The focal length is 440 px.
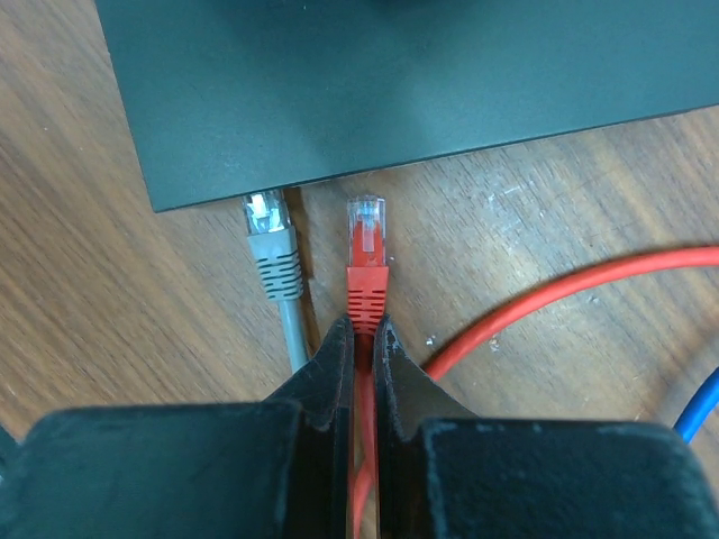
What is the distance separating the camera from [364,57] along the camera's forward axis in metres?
0.112

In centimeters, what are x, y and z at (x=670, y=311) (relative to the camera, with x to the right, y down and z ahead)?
(10.2, 1.2, 14.7)

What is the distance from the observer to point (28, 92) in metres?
0.143

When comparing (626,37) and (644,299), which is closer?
(626,37)

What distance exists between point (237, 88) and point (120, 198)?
0.210 ft

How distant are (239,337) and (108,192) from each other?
0.066m

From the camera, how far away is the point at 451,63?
0.111 m

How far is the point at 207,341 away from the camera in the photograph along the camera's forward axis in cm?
15.8

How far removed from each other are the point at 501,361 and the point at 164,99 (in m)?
0.132

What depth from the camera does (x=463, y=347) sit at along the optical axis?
0.487ft

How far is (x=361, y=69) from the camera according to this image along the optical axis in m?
0.113

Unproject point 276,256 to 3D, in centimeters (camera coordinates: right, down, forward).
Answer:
(-2.8, -0.6, 13.3)

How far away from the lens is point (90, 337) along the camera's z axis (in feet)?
0.525

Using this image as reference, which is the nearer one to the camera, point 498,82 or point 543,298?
point 498,82

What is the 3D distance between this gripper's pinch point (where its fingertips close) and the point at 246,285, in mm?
43

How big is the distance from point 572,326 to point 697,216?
5.2 centimetres

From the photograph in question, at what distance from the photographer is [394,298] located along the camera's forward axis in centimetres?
15.1

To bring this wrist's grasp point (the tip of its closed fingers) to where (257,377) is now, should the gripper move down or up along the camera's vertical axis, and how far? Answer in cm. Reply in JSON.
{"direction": "down", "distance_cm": 1.9}

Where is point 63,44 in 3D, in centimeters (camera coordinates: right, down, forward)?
(-9.7, -7.4, 13.9)

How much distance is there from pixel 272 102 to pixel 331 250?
51 millimetres

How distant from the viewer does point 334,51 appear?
11.2cm

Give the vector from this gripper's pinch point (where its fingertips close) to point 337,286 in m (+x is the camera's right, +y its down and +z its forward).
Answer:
(-0.009, -0.014, 0.002)

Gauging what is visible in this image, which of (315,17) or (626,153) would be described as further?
(626,153)

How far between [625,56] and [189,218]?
0.135 m

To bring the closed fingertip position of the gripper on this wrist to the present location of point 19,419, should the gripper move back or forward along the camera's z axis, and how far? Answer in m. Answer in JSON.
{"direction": "forward", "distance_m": 0.020}
